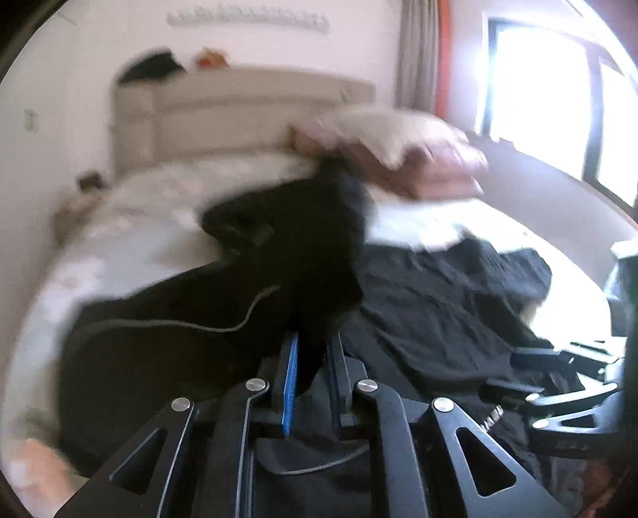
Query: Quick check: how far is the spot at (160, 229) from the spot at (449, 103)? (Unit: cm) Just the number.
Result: 228.0
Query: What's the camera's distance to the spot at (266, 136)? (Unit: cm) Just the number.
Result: 140.6
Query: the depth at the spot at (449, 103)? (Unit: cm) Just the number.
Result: 153.1
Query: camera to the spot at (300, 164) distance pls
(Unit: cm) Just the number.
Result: 120.3
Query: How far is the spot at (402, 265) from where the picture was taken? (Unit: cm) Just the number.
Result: 39.8
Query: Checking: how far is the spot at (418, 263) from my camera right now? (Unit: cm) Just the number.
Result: 41.0
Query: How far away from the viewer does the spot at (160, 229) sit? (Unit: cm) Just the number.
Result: 50.7
